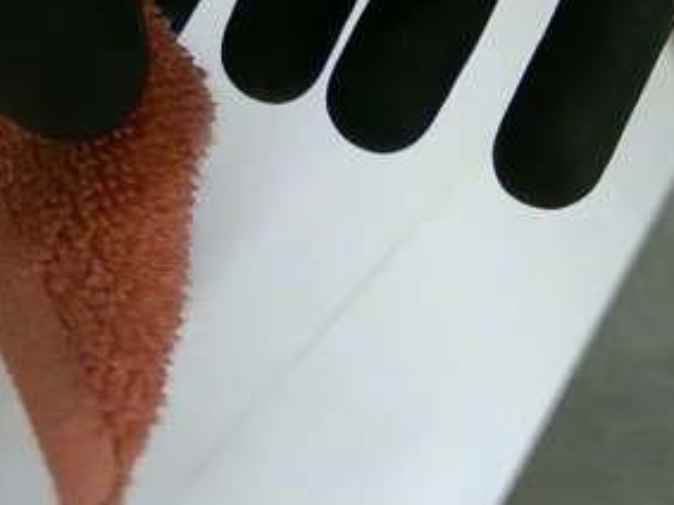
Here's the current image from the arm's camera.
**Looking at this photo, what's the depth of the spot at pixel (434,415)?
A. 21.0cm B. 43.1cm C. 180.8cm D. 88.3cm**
B

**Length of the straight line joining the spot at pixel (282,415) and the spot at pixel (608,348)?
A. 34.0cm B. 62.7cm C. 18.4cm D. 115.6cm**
B

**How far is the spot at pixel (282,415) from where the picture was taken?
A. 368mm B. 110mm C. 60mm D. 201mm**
A

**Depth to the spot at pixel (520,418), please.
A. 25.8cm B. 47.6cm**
B

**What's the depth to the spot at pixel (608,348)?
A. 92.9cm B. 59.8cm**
A

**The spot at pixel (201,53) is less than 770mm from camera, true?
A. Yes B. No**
A

